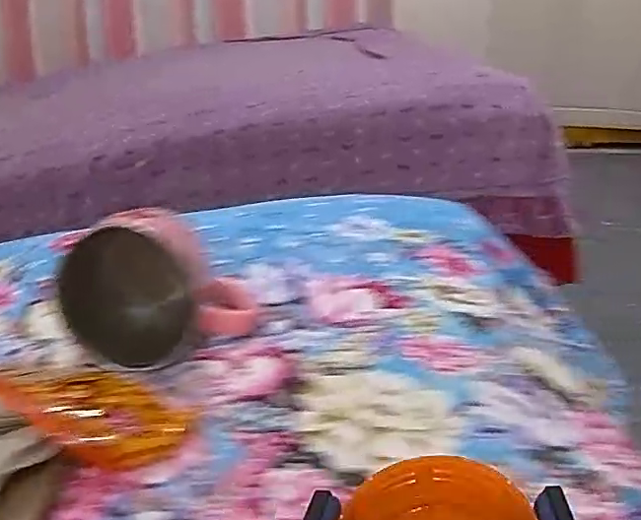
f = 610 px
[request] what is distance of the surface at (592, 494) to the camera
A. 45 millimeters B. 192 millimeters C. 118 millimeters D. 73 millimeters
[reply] B
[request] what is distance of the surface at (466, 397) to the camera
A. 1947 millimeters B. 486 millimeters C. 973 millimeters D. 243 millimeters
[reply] D
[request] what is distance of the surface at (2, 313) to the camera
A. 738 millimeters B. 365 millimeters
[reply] B
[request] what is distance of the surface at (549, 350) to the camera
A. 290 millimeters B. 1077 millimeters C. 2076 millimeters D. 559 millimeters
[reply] A
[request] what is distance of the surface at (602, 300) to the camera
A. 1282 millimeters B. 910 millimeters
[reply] A
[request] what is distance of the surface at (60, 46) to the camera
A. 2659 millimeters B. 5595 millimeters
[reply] A
